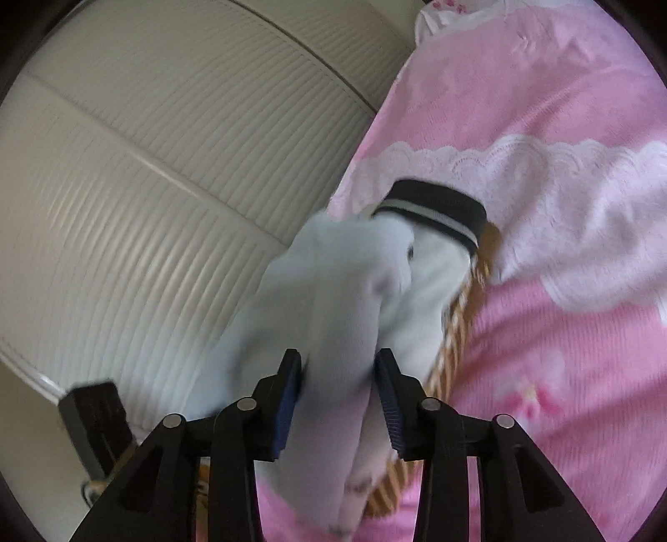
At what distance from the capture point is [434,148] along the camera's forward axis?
0.227 meters

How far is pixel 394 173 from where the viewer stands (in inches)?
10.55

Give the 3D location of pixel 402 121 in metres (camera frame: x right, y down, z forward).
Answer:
(0.090, -0.227, 0.291)

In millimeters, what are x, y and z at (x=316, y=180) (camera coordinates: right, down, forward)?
(-82, -439, 992)

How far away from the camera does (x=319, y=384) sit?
10.6 cm

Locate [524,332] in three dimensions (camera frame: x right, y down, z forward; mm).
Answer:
(117, 28, 127)

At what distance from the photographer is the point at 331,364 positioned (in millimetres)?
107

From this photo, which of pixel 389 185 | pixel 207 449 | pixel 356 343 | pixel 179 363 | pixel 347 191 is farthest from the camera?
pixel 179 363

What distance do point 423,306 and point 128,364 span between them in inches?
37.60

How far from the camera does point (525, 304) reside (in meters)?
0.134

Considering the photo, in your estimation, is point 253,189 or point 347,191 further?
point 253,189

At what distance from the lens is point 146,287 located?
0.663 metres

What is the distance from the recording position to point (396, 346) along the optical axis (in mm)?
117

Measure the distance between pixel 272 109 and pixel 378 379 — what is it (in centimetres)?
106.2

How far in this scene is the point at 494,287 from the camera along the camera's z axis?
159 millimetres

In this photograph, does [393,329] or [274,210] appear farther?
[274,210]

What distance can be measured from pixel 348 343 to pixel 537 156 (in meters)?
0.195

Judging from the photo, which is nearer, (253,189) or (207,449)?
(207,449)

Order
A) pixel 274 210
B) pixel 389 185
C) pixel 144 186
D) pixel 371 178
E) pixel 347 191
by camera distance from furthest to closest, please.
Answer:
pixel 274 210
pixel 144 186
pixel 347 191
pixel 371 178
pixel 389 185

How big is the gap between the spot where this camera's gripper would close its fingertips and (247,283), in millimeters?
806

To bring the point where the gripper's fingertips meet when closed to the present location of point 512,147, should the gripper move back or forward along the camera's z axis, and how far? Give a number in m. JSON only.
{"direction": "forward", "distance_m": 0.023}

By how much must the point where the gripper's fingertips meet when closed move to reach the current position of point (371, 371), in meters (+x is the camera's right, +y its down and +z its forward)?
(0.014, 0.001, -0.021)

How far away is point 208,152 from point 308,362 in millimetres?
888

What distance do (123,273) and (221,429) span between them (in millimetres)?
851

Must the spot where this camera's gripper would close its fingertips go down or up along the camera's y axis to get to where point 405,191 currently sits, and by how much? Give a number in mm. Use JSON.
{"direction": "up", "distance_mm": 94}

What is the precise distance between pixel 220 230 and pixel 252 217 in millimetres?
129

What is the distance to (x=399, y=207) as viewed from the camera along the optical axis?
0.467 feet
